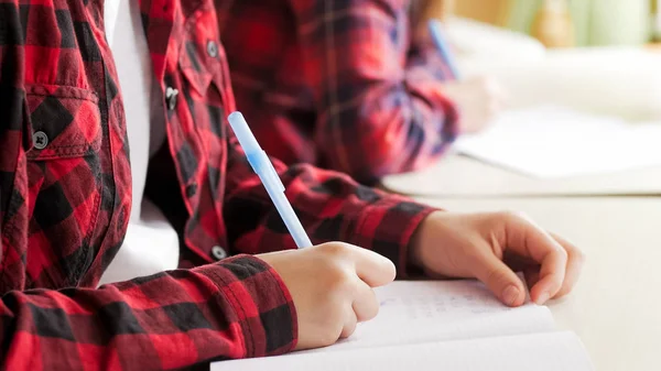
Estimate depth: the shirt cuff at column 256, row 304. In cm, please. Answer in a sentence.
In camera coordinates, the shirt cuff at column 256, row 304 has a depth of 88.8 centimetres.
